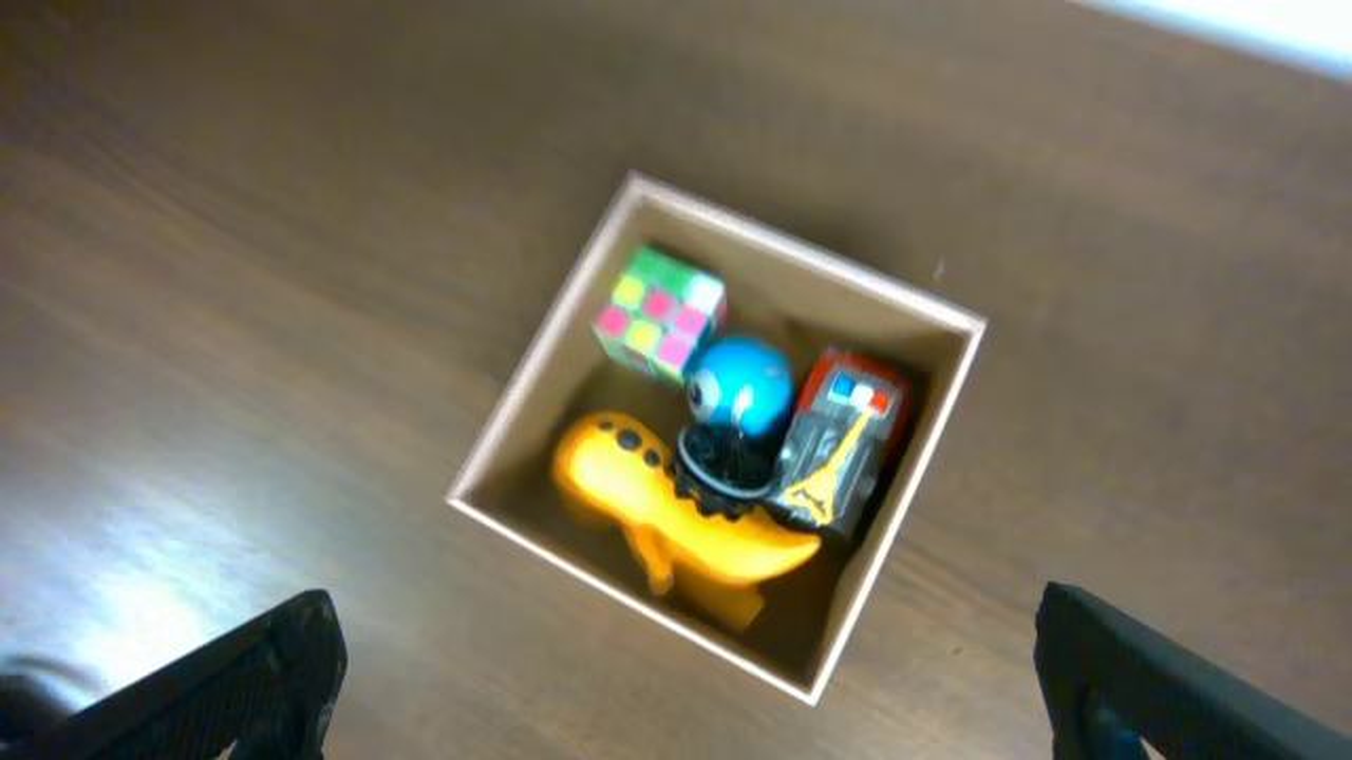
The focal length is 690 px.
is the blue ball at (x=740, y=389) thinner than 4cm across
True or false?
false
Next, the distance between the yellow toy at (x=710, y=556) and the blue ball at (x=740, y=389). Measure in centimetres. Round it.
9cm
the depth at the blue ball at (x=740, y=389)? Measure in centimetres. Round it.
36cm
